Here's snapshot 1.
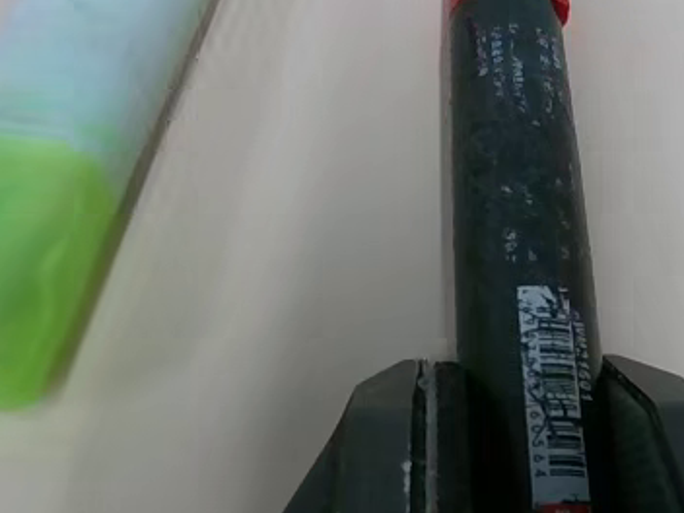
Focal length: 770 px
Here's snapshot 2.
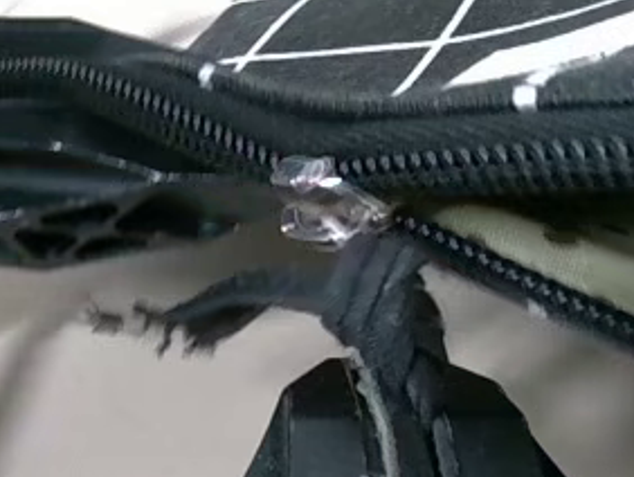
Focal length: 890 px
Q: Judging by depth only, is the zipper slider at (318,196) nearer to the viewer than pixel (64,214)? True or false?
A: true
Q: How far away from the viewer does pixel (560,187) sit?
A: 7 cm
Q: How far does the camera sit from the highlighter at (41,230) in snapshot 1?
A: 10 cm
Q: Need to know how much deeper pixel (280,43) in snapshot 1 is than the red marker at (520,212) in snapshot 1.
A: 5 cm
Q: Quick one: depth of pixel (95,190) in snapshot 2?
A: 11 cm
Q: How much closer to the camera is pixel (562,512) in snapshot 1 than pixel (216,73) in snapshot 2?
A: 3 cm
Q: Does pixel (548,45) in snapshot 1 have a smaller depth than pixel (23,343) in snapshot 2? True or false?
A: true
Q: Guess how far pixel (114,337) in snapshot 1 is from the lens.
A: 11 cm
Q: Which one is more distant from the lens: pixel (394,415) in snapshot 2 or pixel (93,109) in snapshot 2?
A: pixel (93,109) in snapshot 2
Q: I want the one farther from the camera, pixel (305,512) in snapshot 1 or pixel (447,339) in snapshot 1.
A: pixel (447,339) in snapshot 1
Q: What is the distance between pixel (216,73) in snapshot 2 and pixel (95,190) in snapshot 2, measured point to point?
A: 2 cm
